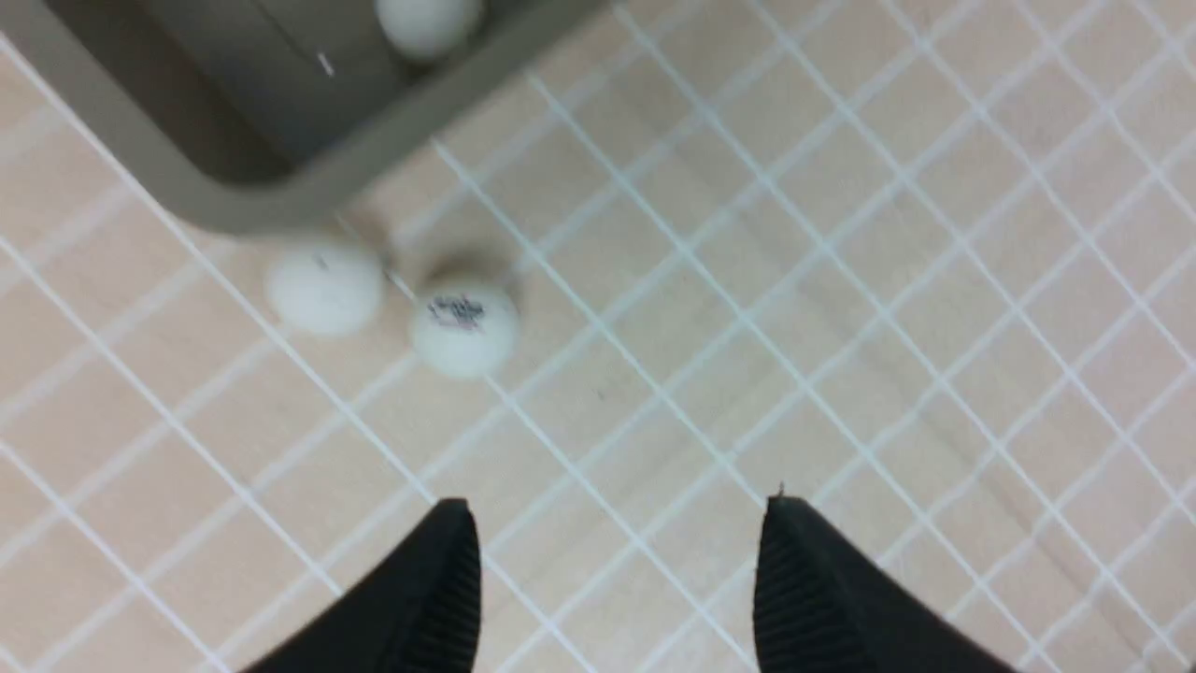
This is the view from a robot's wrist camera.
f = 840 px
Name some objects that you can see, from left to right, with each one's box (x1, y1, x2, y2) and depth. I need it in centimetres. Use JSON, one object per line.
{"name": "gray plastic tray", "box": [0, 0, 605, 234], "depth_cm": 31.2}
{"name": "white ball", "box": [265, 235, 386, 336], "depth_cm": 28.6}
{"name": "white ball", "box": [410, 278, 520, 379], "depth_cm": 29.0}

